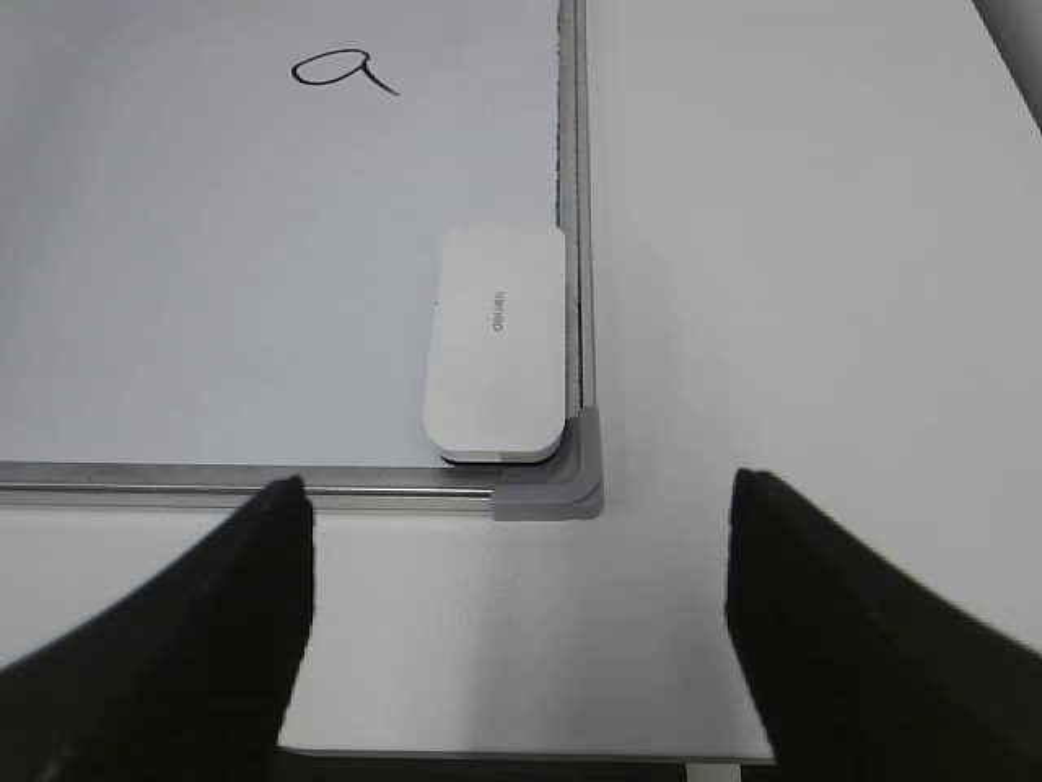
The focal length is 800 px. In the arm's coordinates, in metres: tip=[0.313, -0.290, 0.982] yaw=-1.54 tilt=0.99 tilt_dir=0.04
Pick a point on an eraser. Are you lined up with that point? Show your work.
Eraser: pixel (497, 342)
Spot straight below the gripper: (516, 730)
Offset right in the picture: about -0.006 m
Offset up in the picture: about 0.152 m
Picture right, in the arm's axes = (cos(yaw), sin(yaw)) = (cos(-1.54), sin(-1.54)) = (0.031, -1.000)
Picture up, in the arm's axes = (-sin(yaw), cos(yaw)) = (1.000, 0.031)
Move = offset right * picture right + offset up * picture up = -0.006 * (0.031, -1.000) + 0.152 * (1.000, 0.031) = (0.152, 0.011) m
Target = tip + move = (0.313, -0.290) + (0.152, 0.011) = (0.465, -0.279) m
Length of the move = sqrt(0.152^2 + 0.011^2) = 0.152 m
Lined up (within 0.02 m)? 0.152 >= 0.02, so no
